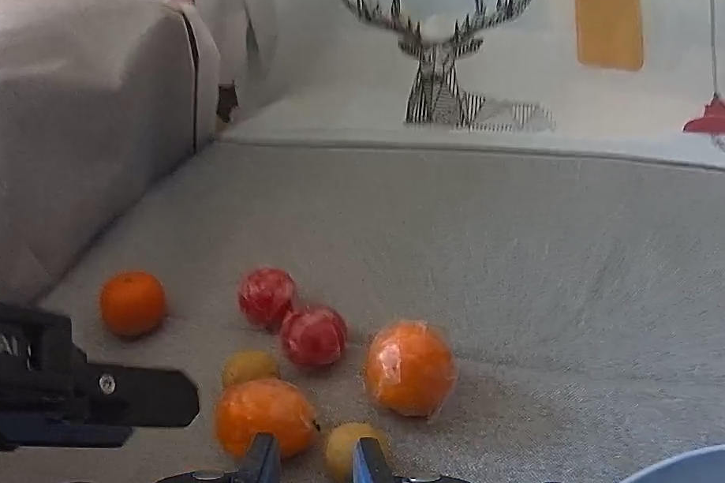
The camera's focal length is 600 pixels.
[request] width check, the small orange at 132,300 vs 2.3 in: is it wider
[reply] no
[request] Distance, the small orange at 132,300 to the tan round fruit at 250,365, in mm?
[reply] Roughly 93 mm.
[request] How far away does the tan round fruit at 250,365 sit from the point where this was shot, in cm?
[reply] Around 26.9 cm.
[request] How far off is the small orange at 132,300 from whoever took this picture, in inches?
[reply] Roughly 12.6 in.
